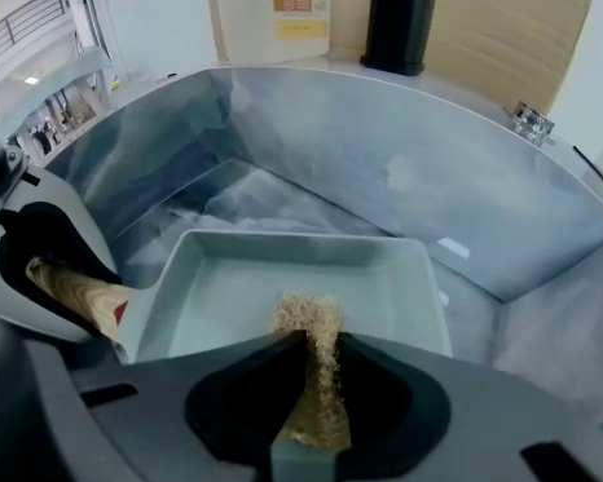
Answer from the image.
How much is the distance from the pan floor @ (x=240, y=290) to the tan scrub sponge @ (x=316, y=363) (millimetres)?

around 93 mm

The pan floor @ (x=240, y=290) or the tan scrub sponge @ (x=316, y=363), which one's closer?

the tan scrub sponge

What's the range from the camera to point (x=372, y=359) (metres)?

around 0.067 m

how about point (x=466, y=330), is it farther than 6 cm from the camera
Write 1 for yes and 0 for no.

1

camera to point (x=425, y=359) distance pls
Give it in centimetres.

around 5.9 cm

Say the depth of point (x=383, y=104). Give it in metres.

around 0.105 m

